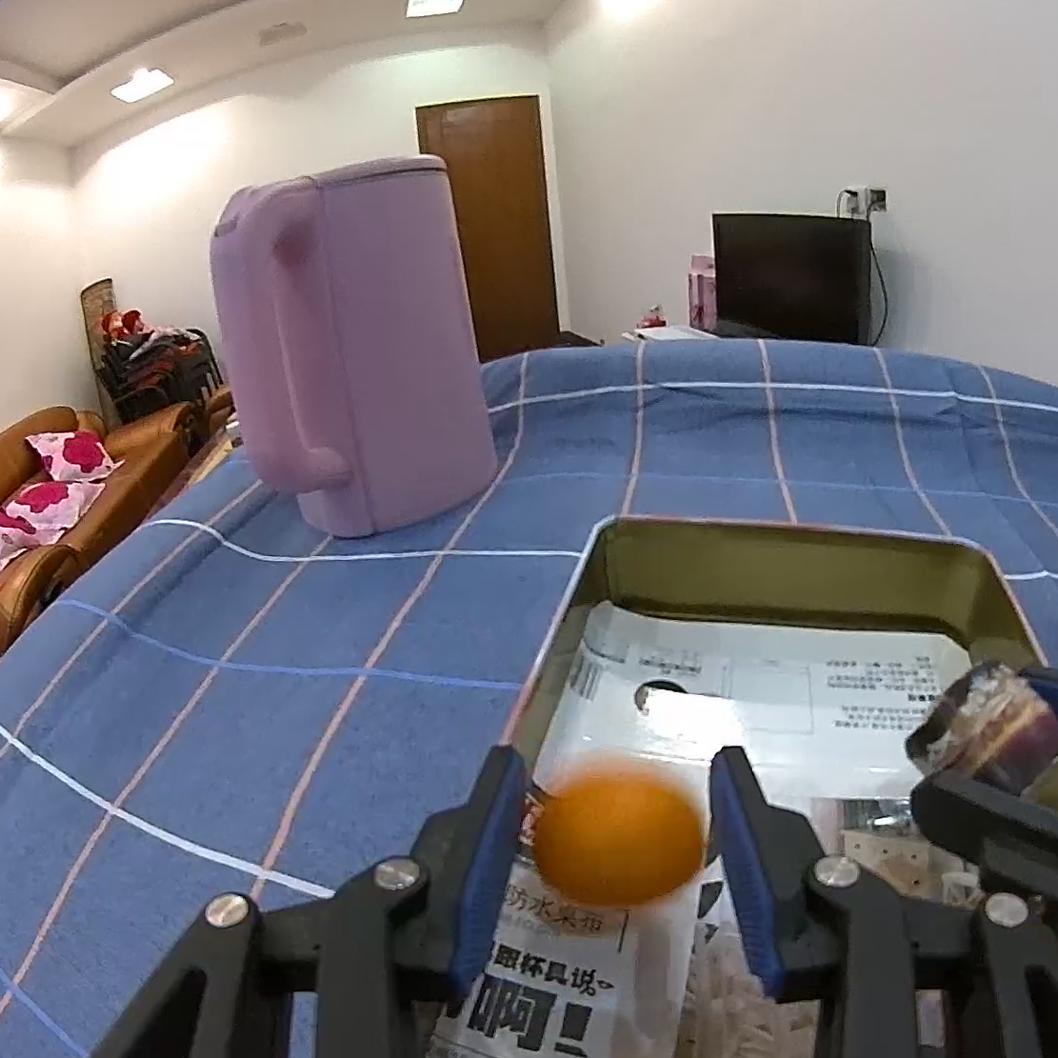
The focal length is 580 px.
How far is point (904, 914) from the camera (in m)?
0.065
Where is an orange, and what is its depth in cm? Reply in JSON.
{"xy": [617, 834], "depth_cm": 9.8}
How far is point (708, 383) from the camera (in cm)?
37.4
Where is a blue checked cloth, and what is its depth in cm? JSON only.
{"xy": [251, 701], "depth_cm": 20.5}
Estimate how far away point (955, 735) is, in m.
0.106
